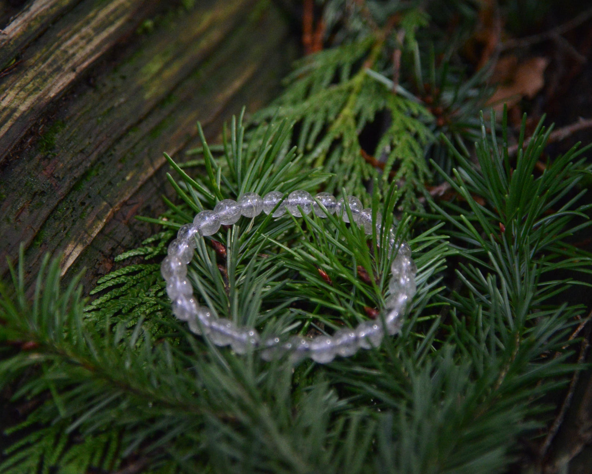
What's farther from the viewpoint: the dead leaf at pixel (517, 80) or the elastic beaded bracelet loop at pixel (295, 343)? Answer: The dead leaf.
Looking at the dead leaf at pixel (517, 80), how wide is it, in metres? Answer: Approximately 0.02 m.
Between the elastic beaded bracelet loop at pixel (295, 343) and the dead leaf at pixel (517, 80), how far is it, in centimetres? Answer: Approximately 15 cm.
